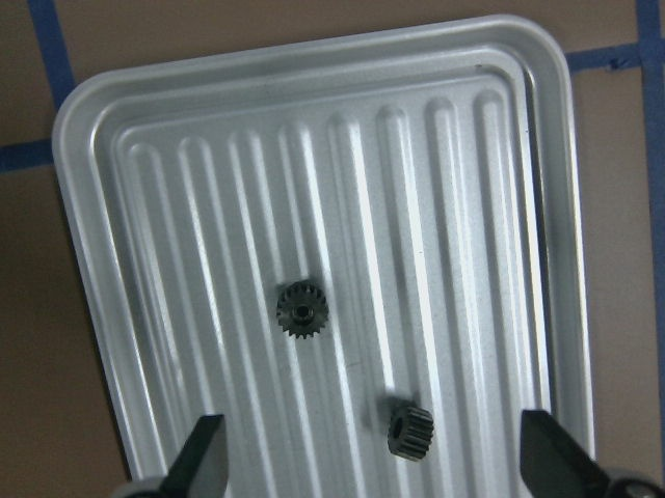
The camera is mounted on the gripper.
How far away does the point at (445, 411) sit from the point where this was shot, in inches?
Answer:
8.6 inches
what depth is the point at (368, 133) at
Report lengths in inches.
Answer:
7.7 inches
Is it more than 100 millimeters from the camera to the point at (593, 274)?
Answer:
yes
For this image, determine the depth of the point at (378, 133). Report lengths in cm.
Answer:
19.5 centimeters
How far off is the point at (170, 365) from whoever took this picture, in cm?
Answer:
20.7 centimeters
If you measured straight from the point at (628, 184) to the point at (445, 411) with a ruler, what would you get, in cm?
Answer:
12.6 centimeters
